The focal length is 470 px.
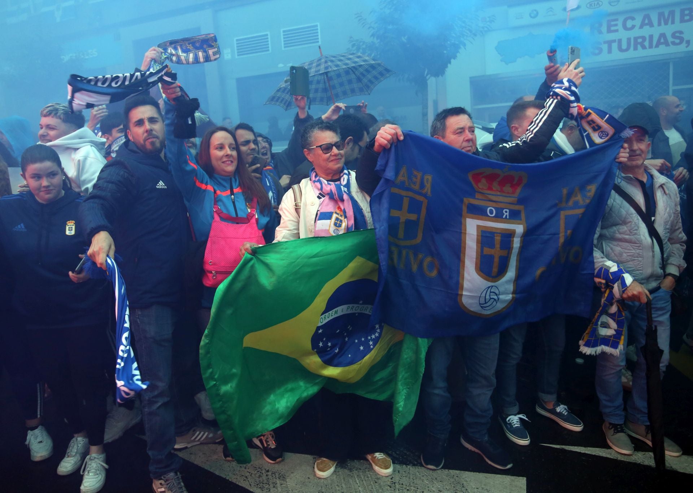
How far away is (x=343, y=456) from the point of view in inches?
115

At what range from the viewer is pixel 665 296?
9.66 ft

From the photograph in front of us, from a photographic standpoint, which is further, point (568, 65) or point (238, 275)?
point (568, 65)

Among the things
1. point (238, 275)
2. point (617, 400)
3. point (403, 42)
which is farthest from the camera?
point (403, 42)

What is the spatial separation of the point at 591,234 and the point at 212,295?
2368 mm

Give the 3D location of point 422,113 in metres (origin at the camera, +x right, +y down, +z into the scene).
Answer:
(2.07, -3.65, 12.95)

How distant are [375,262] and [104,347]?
6.20ft

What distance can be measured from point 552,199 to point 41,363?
3.38 metres

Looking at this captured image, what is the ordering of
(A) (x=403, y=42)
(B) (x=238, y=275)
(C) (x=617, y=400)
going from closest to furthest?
(B) (x=238, y=275), (C) (x=617, y=400), (A) (x=403, y=42)

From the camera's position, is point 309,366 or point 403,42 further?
point 403,42

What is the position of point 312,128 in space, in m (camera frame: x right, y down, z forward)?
(-0.21, -0.72, 2.90)

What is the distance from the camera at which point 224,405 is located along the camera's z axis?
252 cm

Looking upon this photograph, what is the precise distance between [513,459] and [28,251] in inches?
131

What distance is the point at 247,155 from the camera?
376 centimetres

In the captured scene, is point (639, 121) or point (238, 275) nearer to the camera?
point (238, 275)

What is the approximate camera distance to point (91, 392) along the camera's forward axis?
3.05 m

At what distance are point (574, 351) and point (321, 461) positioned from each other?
208 centimetres

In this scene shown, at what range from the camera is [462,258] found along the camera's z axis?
2684 millimetres

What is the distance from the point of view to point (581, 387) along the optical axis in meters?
3.53

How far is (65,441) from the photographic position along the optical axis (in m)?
3.40

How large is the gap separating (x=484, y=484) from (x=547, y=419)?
860 millimetres

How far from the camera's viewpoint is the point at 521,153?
2811 millimetres

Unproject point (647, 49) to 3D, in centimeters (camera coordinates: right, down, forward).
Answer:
(765, -502, 1200)
